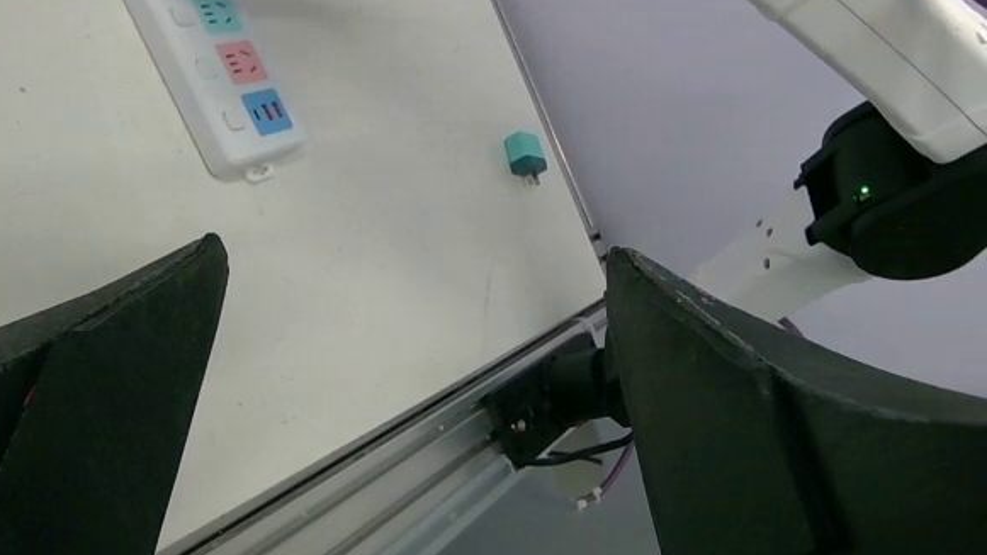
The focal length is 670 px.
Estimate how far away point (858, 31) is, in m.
0.300
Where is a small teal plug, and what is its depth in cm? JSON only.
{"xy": [524, 155], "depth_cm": 75.4}
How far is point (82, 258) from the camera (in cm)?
38.8
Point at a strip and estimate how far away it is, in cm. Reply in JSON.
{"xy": [189, 22], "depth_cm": 47.2}
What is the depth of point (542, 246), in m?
0.753
